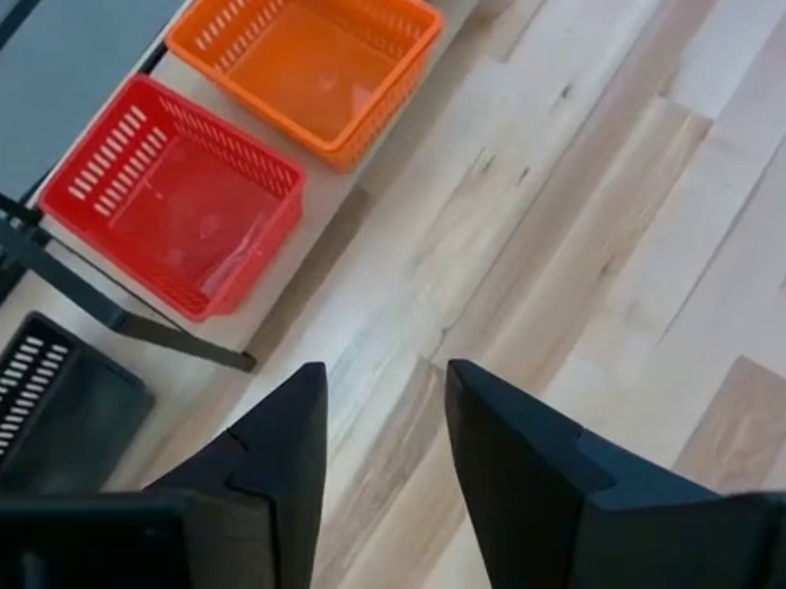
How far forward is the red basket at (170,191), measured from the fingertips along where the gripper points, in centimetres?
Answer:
31.4 cm.
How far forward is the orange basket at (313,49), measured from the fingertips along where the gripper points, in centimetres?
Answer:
35.1 cm.
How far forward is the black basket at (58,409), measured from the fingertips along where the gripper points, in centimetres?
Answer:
27.5 cm.
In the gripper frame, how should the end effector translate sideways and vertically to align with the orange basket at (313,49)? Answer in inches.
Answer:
Left 1.1 in and up 3.4 in.
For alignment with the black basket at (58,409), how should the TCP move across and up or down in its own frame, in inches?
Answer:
Left 9.1 in and down 7.1 in.
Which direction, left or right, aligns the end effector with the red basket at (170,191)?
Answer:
Left.
